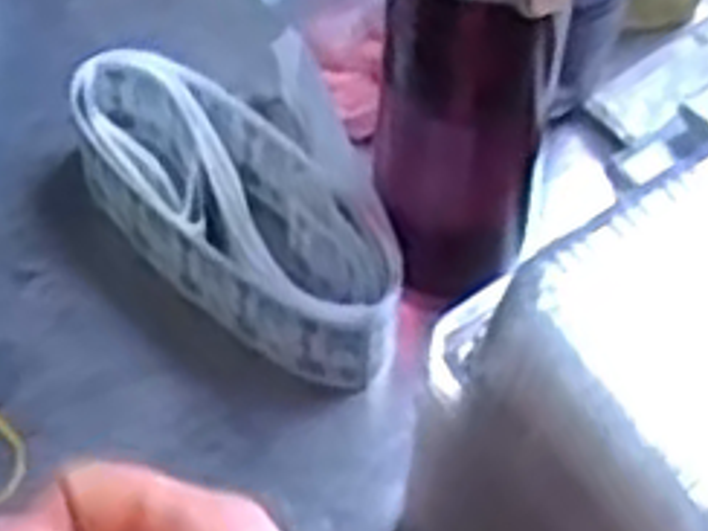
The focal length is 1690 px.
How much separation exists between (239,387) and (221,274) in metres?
0.065

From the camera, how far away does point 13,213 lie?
2.405ft

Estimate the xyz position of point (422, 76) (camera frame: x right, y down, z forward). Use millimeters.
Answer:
(25, -70, 623)

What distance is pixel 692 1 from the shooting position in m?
0.802

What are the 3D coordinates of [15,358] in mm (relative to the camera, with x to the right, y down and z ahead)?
(-136, 37, 686)

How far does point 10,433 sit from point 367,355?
14.4cm

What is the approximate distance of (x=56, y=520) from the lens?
383 millimetres

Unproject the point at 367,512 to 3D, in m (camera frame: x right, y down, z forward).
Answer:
(0.005, 0.098, 0.677)

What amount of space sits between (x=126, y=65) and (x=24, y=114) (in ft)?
0.219

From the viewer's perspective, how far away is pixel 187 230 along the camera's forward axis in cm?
66.7

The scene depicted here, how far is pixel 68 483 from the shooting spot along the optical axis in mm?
385

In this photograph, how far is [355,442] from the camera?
691 mm

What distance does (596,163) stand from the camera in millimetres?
751

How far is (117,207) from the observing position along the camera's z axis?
72.0 centimetres

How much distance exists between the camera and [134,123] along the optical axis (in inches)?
28.70

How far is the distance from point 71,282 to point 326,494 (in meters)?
0.140

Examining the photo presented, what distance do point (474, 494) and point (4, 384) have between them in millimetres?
214

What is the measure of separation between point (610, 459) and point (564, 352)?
34 millimetres
